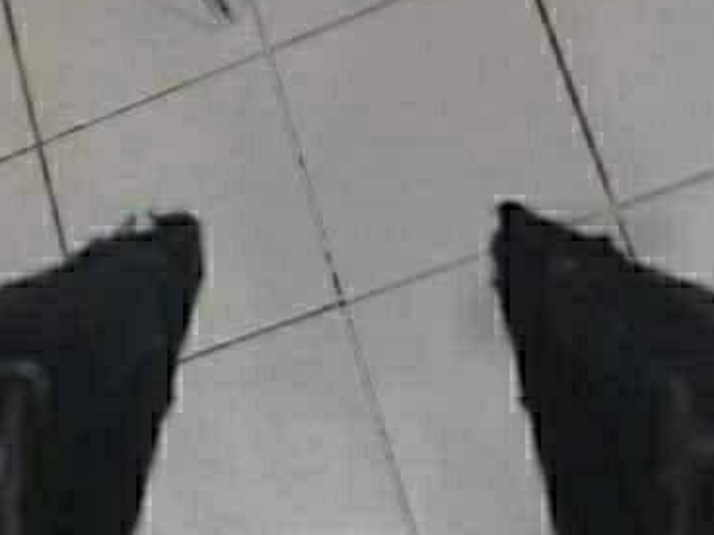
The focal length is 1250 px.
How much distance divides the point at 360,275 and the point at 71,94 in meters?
0.397

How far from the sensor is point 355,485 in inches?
48.71

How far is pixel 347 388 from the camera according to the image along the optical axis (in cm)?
125.0

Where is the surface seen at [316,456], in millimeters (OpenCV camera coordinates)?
(-40, 185, 1253)

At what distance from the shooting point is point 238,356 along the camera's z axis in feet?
4.230

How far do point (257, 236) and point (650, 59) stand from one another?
43.4cm

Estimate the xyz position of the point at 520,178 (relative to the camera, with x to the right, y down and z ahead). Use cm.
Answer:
(15.9, -8.7, 121.7)

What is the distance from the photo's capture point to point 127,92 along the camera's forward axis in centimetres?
136.1

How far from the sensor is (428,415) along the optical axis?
1221 millimetres

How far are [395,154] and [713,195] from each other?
1.030 feet

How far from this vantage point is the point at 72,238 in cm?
136.6

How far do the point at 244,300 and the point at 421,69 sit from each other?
0.298 metres

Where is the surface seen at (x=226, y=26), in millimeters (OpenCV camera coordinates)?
(-140, -259, 1334)

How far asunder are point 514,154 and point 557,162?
0.142 ft

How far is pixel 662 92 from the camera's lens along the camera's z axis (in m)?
1.183

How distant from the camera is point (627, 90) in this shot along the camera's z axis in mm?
1193

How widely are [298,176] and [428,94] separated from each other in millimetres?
159

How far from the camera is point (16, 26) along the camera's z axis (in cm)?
141.3
